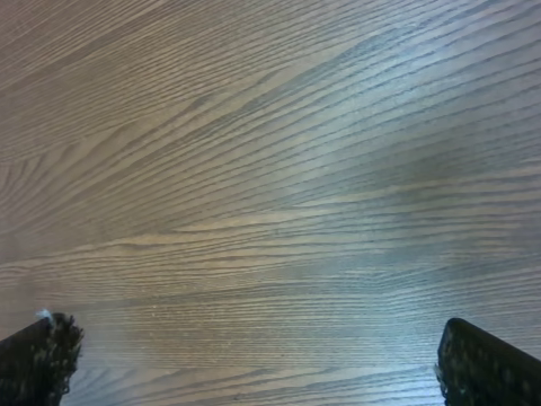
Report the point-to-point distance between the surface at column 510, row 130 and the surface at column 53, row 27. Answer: 45.4 cm
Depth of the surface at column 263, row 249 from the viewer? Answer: 35.7 cm
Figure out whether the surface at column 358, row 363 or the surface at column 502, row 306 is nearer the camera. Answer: the surface at column 502, row 306
